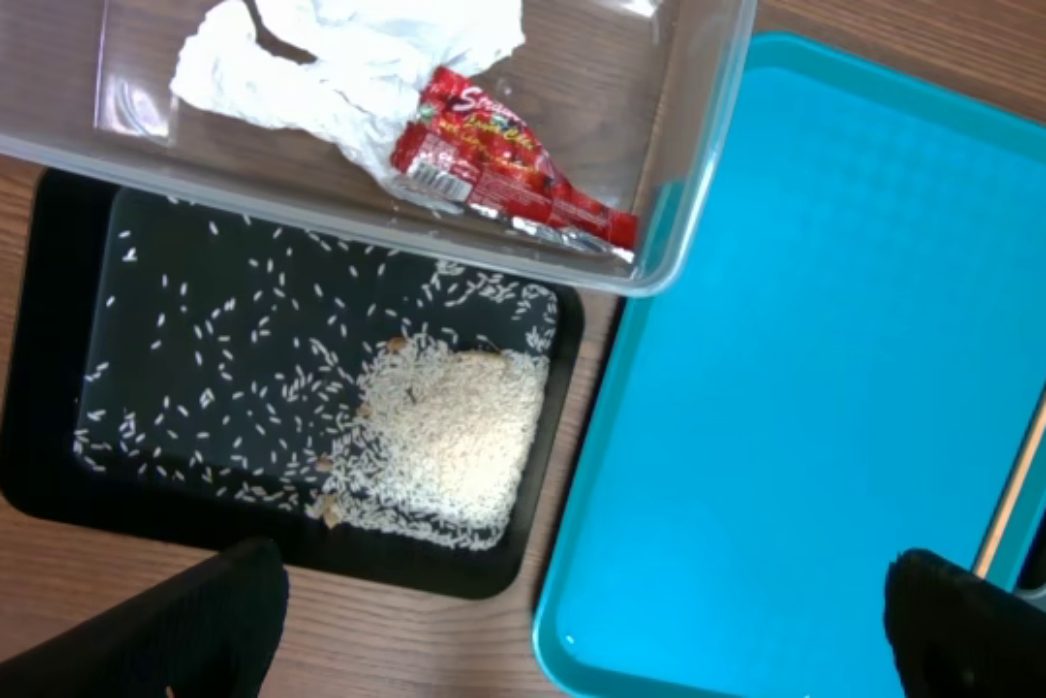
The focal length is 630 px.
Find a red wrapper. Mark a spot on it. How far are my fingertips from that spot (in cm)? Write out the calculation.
Where the fingertips would meet: pixel (582, 574), depth ≈ 9.5 cm
Red wrapper: pixel (473, 158), depth ≈ 32.5 cm
Ahead = object depth − fingertip depth = 32.5 − 9.5 = 23.0 cm
Right of the fingertips ≈ -5.9 cm
Down from the fingertips ≈ -13.3 cm
Straight-line distance = √(ahead² + right² + down²) = √(23.0² + (-5.9)² + (-13.3)²) = 27.2 cm
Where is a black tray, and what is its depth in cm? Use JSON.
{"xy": [124, 501], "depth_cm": 35.2}
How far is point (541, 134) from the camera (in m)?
0.347
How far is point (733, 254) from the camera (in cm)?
37.0
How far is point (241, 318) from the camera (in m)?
0.346
